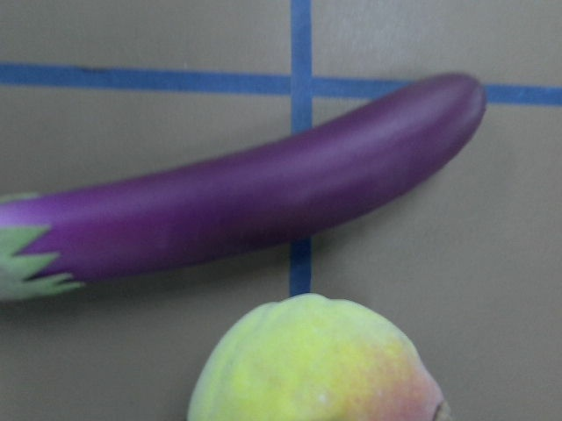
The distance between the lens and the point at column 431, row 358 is 185 mm.
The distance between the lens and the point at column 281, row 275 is 182 mm.
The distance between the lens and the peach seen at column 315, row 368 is 130 mm.
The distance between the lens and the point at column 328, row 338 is 139 mm.
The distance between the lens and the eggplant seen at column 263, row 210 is 150 mm.
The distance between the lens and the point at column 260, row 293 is 181 mm.
